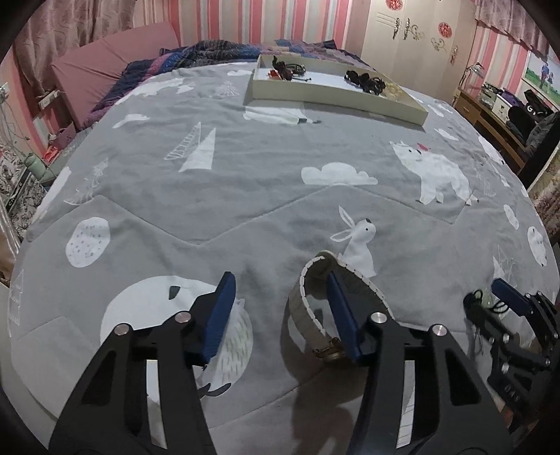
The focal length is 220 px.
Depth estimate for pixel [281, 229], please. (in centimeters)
16.9 cm, roughly.

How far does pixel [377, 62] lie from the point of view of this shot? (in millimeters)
Its depth is about 1781 mm.

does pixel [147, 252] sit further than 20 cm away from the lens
no

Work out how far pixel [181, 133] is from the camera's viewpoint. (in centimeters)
About 24.0 cm.

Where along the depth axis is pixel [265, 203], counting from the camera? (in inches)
Approximately 7.2 in.

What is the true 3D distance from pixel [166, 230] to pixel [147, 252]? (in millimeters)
Estimated: 24 mm.

